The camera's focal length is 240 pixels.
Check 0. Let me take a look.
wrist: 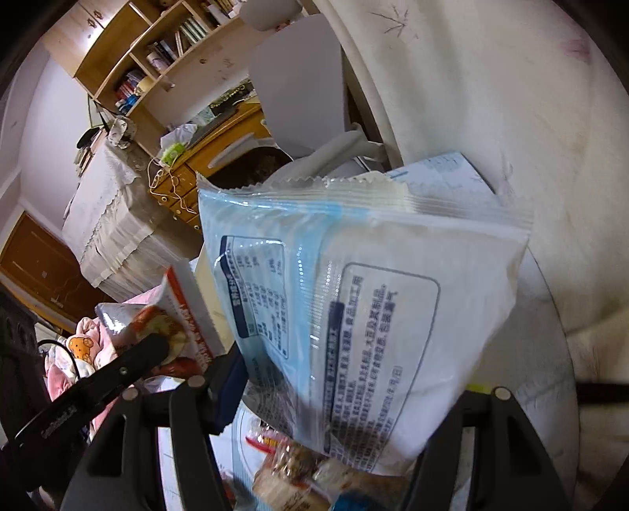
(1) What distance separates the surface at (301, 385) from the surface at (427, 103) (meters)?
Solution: 0.39 metres
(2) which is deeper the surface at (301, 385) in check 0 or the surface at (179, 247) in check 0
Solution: the surface at (179, 247) in check 0
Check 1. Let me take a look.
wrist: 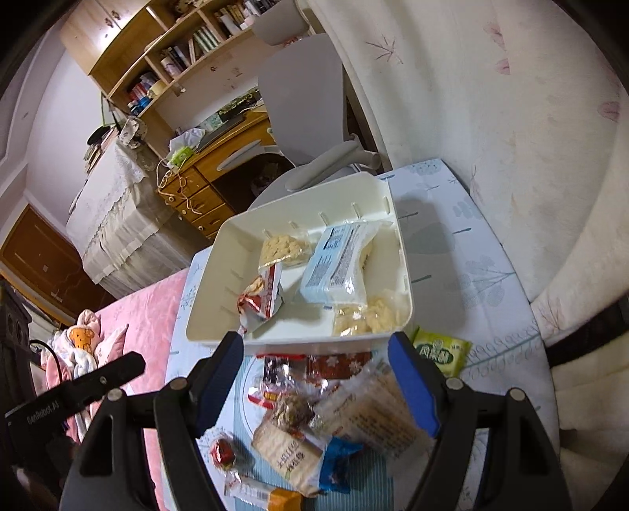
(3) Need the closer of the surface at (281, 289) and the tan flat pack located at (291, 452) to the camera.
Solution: the tan flat pack located at (291, 452)
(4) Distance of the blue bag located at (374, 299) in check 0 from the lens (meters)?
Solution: 0.06 metres
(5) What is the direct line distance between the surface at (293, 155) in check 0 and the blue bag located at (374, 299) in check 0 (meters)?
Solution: 0.98 metres
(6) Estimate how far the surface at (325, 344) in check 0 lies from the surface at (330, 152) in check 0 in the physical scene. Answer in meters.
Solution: 0.47 metres
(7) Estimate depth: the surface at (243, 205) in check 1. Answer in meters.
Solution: 1.47 metres
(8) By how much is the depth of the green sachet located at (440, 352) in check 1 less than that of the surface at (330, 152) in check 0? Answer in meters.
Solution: 0.23 metres
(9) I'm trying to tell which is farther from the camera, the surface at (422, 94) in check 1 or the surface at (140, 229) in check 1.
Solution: the surface at (140, 229) in check 1
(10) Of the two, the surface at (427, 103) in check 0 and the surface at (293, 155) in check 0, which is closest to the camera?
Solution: the surface at (427, 103) in check 0
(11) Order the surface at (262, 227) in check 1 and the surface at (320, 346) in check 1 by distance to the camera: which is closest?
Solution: the surface at (320, 346) in check 1
